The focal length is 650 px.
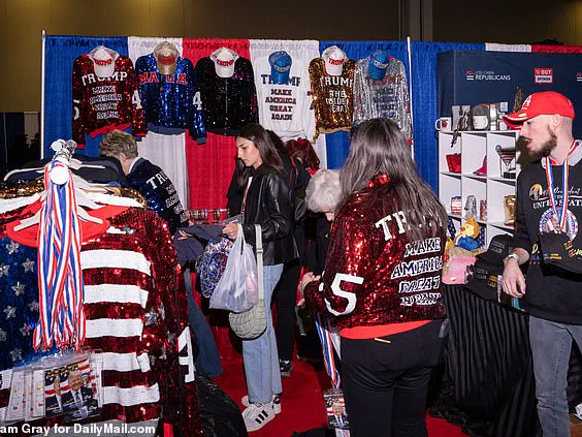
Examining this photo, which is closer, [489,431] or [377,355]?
[377,355]

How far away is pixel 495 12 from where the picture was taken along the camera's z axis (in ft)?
42.4

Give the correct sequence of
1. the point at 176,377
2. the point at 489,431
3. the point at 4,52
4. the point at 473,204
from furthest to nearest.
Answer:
the point at 4,52 > the point at 473,204 > the point at 489,431 > the point at 176,377

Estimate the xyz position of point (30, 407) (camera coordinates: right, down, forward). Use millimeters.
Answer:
(-878, 637, 2186)

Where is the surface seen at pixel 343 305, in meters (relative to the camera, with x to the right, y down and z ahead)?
(0.18, 0.30, 2.21)

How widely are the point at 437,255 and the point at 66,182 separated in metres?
1.32

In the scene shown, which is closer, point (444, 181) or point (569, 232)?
point (569, 232)

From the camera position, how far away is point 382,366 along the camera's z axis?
7.30 feet

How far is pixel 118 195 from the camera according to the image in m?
2.35

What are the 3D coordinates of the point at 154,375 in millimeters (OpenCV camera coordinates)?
(-503, 577, 2384)

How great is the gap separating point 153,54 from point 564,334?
14.5ft

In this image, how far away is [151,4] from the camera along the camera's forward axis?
38.0 feet

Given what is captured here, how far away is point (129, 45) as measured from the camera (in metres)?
5.85

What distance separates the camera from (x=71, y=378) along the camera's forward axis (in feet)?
7.30

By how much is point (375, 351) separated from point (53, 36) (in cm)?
476

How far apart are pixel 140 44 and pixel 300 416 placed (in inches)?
144

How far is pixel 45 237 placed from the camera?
212cm

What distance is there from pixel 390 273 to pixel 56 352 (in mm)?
1191

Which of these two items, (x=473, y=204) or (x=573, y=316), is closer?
(x=573, y=316)

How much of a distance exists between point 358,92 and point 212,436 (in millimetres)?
4030

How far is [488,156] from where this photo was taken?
208 inches

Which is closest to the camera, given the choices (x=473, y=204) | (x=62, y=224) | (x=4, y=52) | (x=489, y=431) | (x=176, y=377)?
(x=62, y=224)

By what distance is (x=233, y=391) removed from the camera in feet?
14.6
